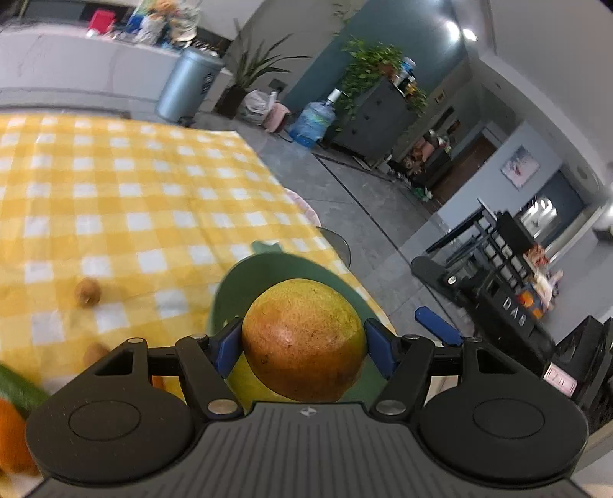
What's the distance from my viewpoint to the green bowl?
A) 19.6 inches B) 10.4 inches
B) 10.4 inches
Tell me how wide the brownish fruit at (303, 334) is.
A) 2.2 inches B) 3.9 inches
A) 2.2 inches
